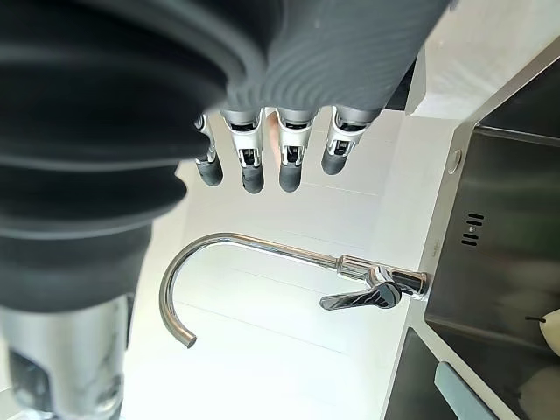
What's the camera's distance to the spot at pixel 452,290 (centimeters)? 39.1 cm.
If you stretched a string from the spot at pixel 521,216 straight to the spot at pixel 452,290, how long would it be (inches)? 5.3 in.
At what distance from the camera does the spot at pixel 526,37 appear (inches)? 12.1 in.
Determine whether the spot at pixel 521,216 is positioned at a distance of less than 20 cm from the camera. No.
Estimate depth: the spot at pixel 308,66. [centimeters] 7.1 cm.
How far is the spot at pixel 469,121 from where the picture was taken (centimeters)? 39.9 cm.
